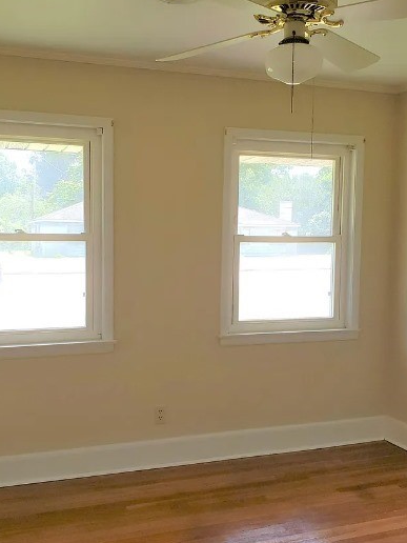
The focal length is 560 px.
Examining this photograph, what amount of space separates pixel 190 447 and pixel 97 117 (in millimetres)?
2176

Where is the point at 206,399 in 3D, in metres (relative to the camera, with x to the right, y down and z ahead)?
(0.02, 0.85, 3.73)

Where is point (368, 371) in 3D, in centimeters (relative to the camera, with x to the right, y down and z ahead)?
(120, 73, 416)

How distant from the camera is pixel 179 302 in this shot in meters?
3.62

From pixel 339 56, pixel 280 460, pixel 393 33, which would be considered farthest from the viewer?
pixel 280 460

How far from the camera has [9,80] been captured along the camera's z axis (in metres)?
3.18

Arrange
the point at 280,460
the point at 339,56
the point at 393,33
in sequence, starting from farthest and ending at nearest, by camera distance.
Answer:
the point at 280,460, the point at 393,33, the point at 339,56

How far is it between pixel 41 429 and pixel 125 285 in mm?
1009

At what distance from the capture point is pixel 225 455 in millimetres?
3774

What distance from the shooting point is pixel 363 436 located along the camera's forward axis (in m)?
4.15

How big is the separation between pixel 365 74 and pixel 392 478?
256 cm

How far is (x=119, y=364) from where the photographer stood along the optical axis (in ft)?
11.5

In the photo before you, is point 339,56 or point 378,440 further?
point 378,440

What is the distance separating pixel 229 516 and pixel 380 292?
6.54 ft

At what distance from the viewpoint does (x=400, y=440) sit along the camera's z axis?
13.4 ft

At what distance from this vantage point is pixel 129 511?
3.02m

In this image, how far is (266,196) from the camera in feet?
12.6

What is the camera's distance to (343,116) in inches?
155

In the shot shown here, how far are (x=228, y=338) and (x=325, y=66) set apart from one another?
181 centimetres

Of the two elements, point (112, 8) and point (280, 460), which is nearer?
point (112, 8)

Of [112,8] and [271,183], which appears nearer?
[112,8]

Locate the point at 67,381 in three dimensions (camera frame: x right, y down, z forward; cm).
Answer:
(-83, 67, 341)

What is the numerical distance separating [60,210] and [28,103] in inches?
25.1
